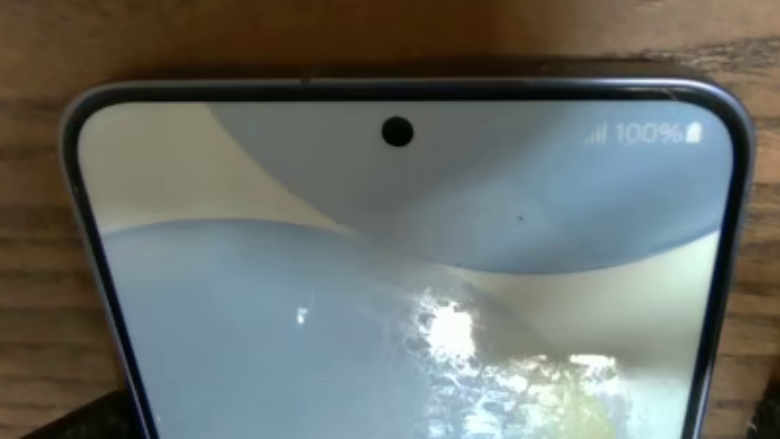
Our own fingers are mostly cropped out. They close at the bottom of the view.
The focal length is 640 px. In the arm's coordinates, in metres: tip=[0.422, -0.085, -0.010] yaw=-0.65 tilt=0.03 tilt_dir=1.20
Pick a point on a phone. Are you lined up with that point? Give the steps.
Phone: pixel (414, 256)
Spot straight below the gripper: (455, 426)
Offset right in the image ≈ -0.006 m
Offset up in the image ≈ 0.032 m
Image right, in the arm's axes = (cos(yaw), sin(yaw)) = (cos(-0.65), sin(-0.65)) = (0.796, -0.605)
Image up, in the arm's axes = (-sin(yaw), cos(yaw)) = (0.605, 0.796)
Move = offset right × image right + offset up × image up = -0.006 × (0.796, -0.605) + 0.032 × (0.605, 0.796) = (0.015, 0.029) m
Goal = tip + move = (0.422, -0.085) + (0.015, 0.029) = (0.437, -0.056) m
Length of the move = √(0.015² + 0.029²) = 0.033 m
Lined up (within 0.02 m)? 0.033 ≥ 0.02, so no
